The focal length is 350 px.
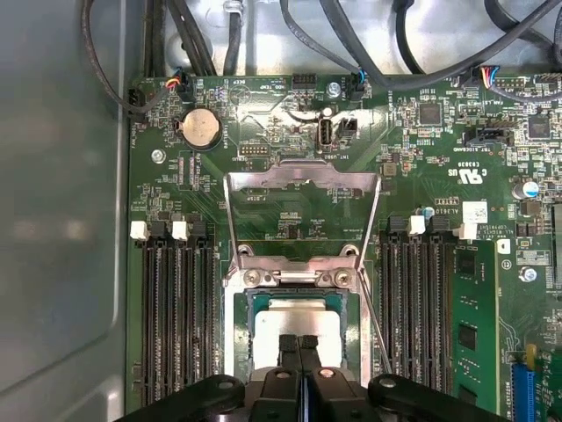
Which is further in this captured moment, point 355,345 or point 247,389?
point 355,345

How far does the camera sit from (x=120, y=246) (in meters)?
0.180

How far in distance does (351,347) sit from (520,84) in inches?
6.56

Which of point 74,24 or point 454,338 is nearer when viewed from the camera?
point 74,24

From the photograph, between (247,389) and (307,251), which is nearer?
(247,389)

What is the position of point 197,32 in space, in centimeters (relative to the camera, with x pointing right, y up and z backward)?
(-4.7, 10.5, -20.0)

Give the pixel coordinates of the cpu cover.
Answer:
(303,178)

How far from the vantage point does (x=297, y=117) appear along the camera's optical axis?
187 millimetres

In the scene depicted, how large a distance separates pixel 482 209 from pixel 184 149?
162mm

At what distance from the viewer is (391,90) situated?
0.614 ft

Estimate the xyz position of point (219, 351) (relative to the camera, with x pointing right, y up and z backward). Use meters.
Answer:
(-0.031, -0.071, -0.181)

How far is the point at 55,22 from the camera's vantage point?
0.132 m

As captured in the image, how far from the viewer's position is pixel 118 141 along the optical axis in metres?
0.181

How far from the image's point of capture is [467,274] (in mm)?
162

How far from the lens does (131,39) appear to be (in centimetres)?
19.1

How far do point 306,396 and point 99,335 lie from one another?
0.105m

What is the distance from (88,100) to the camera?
0.154 m

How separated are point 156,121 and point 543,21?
21.4 centimetres
